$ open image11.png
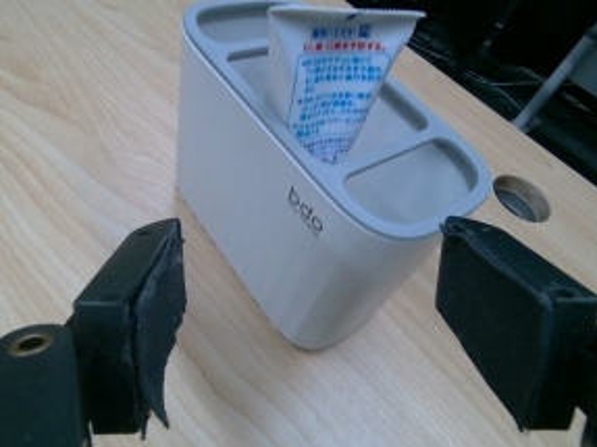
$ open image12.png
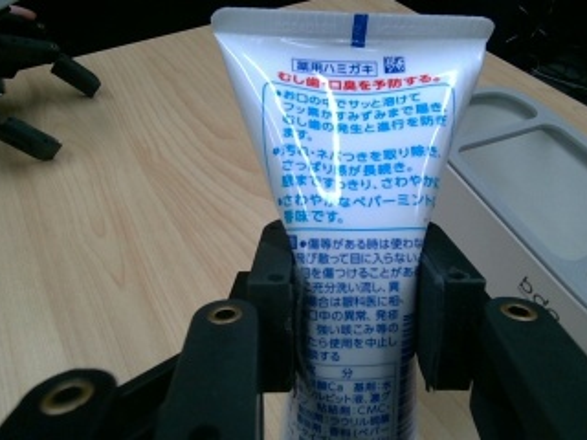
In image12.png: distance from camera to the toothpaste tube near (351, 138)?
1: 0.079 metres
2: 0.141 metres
1
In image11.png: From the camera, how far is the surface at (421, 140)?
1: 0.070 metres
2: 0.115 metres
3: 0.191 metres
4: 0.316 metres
3
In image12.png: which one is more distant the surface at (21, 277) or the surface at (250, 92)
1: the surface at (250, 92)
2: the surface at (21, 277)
2
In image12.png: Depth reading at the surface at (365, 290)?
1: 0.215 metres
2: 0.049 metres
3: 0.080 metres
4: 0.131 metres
3
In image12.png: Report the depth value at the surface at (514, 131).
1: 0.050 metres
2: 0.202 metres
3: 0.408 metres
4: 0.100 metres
2
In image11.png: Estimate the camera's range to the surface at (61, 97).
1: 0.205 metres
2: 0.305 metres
2
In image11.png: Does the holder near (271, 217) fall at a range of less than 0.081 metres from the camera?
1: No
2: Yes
1
